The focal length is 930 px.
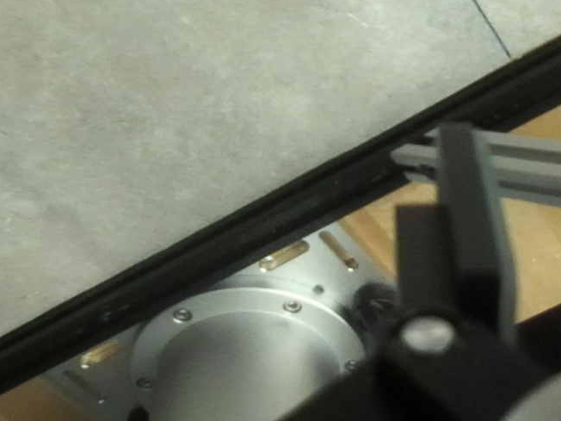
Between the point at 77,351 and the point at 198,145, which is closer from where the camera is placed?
the point at 198,145

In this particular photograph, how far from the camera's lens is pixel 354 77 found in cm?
40.0

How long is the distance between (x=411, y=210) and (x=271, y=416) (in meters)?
0.312

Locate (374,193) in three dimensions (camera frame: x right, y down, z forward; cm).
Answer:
(4.3, -0.8, 41.9)

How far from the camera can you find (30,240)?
0.465 m

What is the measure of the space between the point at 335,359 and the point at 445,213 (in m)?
0.397

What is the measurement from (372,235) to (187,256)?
0.089 metres

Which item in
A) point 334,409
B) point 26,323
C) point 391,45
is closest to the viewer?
point 334,409

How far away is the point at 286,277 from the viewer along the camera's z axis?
1.596 ft

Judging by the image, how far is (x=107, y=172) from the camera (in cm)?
43.8

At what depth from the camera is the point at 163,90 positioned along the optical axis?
410mm

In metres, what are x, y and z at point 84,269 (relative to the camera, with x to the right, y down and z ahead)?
(-0.094, 0.028, 0.476)

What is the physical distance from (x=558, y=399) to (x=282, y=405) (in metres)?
0.370

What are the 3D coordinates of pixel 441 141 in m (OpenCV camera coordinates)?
(0.024, -0.010, 0.135)

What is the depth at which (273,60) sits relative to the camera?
1.302 ft

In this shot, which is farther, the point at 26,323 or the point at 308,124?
the point at 26,323

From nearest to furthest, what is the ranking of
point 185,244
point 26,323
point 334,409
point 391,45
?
1. point 334,409
2. point 391,45
3. point 185,244
4. point 26,323

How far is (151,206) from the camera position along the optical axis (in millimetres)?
449

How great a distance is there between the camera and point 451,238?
116 millimetres

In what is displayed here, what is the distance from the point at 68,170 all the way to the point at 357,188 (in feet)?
0.432

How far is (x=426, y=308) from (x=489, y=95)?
0.296 meters

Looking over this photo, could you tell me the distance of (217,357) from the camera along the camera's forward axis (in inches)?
17.90

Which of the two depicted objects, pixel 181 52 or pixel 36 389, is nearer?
pixel 181 52
